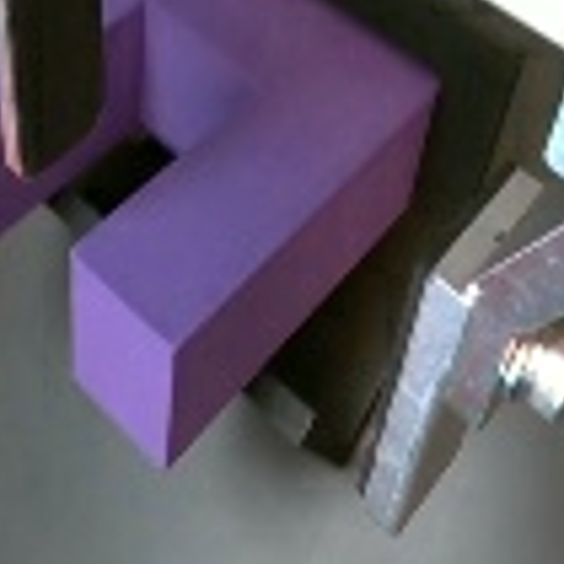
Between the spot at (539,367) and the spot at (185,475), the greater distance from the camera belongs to the spot at (185,475).
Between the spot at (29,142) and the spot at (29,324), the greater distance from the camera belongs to the spot at (29,324).
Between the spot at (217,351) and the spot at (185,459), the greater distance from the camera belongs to the spot at (185,459).
